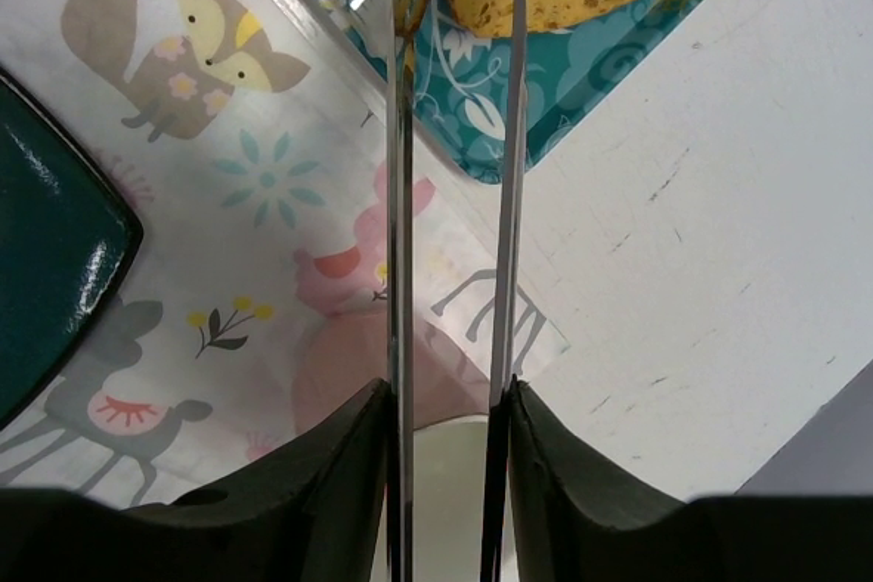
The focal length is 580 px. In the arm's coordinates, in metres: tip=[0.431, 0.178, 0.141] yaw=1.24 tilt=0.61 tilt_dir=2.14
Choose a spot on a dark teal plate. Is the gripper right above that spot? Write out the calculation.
Dark teal plate: at (70, 232)
Spot straight below the gripper: (346, 257)
Offset right in the picture ~ -0.094 m
Offset up in the picture ~ 0.026 m
Picture right, in the arm's axes = (cos(yaw), sin(yaw)) = (cos(1.24), sin(1.24)) = (0.325, 0.946)
Picture up, in the arm's axes = (-sin(yaw), cos(yaw)) = (-0.946, 0.325)
Move = offset right * picture right + offset up * picture up = -0.094 * (0.325, 0.946) + 0.026 * (-0.946, 0.325) = (-0.055, -0.080) m
Target = tip + move = (0.431, 0.178) + (-0.055, -0.080) = (0.376, 0.098) m
Distance to move = sqrt((-0.055)**2 + (-0.080)**2) = 0.097 m
Lined up (within 0.02 m)? 0.097 >= 0.02, so no
